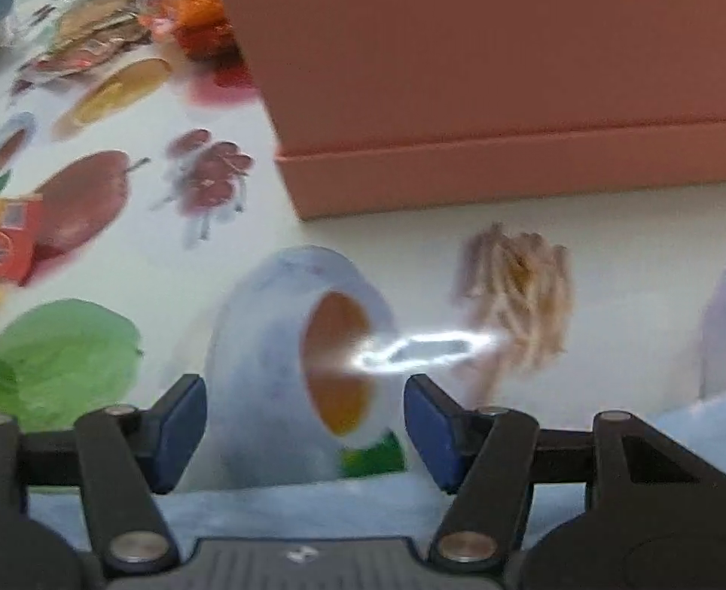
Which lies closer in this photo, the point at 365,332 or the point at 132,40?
the point at 365,332

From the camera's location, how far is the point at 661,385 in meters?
0.166

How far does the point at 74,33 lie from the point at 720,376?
52.9cm

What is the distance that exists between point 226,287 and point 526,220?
0.398 feet

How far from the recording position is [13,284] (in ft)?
0.801

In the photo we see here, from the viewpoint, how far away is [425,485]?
0.567 ft

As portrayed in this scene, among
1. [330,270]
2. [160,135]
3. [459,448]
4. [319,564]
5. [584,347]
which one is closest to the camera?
[319,564]

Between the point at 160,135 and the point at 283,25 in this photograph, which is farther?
the point at 160,135

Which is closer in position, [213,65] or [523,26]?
[523,26]

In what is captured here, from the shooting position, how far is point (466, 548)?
60mm

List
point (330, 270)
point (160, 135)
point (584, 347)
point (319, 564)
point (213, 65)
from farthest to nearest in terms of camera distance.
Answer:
1. point (213, 65)
2. point (160, 135)
3. point (330, 270)
4. point (584, 347)
5. point (319, 564)

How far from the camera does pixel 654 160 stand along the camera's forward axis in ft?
0.631

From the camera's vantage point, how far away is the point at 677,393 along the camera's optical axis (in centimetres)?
16.5

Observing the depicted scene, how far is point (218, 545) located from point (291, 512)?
126mm

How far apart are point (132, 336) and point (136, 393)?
2.7 centimetres

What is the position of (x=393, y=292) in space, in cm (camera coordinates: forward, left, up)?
(20.3, -1.1, 0.1)

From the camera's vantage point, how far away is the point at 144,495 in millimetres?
68

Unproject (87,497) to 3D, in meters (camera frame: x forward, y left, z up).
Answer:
(0.065, 0.036, -0.028)

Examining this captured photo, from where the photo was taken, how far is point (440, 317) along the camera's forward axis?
193 millimetres

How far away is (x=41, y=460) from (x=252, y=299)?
0.447 feet

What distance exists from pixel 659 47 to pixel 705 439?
12.9cm

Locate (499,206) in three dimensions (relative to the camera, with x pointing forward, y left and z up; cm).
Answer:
(21.6, -5.5, 3.4)

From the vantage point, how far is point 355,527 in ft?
0.558
